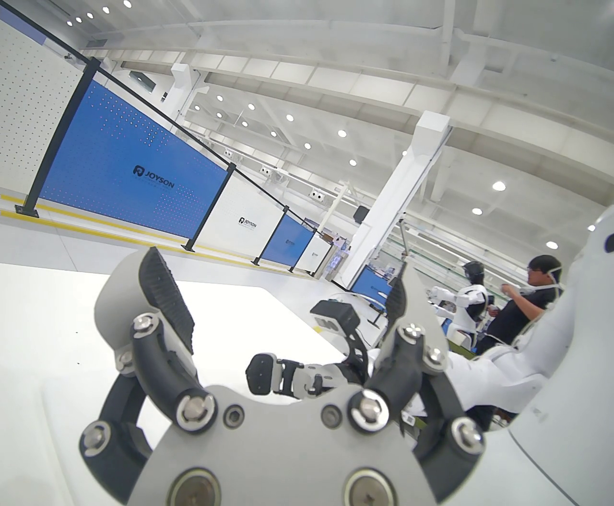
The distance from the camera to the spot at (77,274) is 0.4m.
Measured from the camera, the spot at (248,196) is 3.1m away.
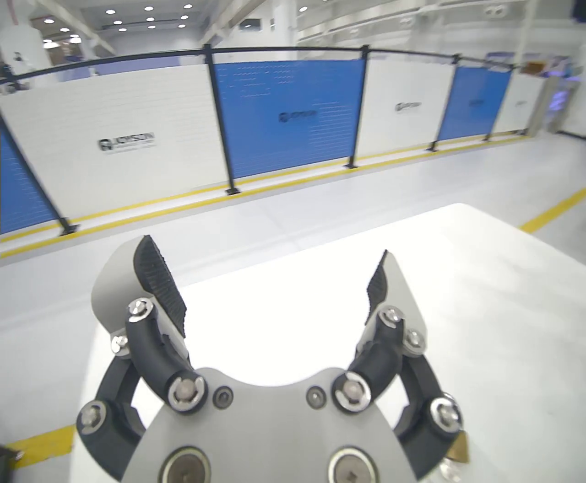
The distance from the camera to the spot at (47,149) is 1.4m.
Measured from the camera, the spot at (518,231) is 0.5m away.
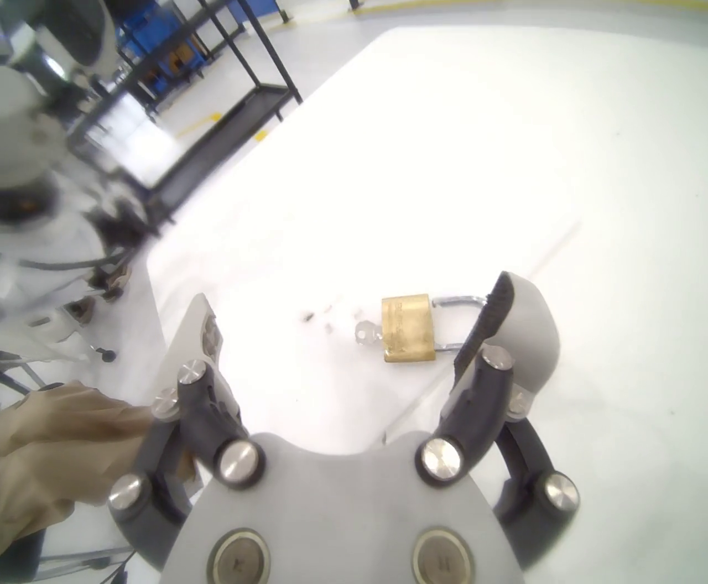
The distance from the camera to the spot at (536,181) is 0.2m.
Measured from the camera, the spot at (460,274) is 0.2m away.
